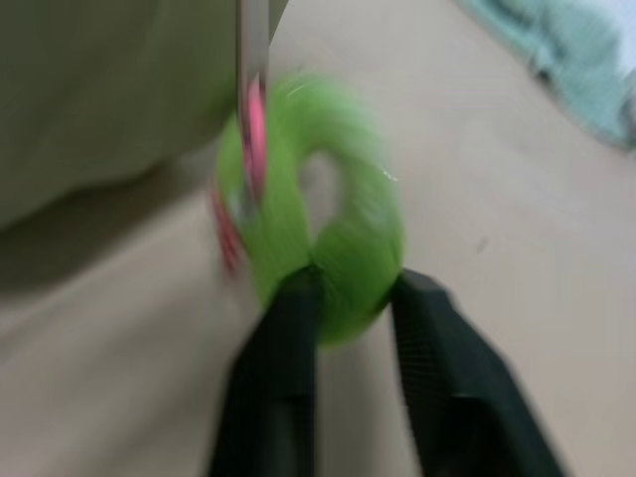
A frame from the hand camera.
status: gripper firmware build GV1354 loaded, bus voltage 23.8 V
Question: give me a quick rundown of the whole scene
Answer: Two dark gripper fingers reach up from the bottom toward a shiny bright green looped item with pinkish-red bits on its left side. It's over a pale beige surface, with a teal cloth-like item at the top right and a greenish-grey shape at the top left. The image is fairly blurry.

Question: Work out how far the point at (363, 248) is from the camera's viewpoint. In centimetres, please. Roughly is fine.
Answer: approx. 9 cm

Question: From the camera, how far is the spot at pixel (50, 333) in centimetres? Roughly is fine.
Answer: approx. 10 cm

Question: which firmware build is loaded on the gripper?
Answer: GV1354

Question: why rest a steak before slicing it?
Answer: So it keeps its juices

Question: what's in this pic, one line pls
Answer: A blurry close-up of a dark two-fingered gripper at a glossy green looped object over a pale surface.

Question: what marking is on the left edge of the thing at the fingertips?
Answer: Reddish-pink stripes

